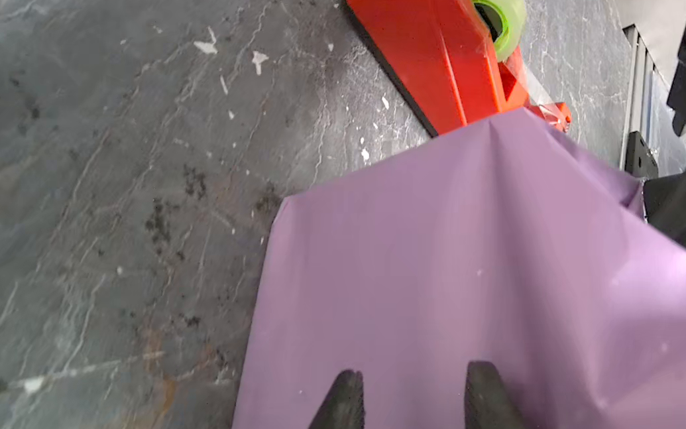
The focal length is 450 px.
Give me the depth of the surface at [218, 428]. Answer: 19 cm
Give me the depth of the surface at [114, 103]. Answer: 18 cm
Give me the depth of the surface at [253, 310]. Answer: 20 cm
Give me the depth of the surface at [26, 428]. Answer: 16 cm
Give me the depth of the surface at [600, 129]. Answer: 46 cm
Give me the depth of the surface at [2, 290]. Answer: 16 cm
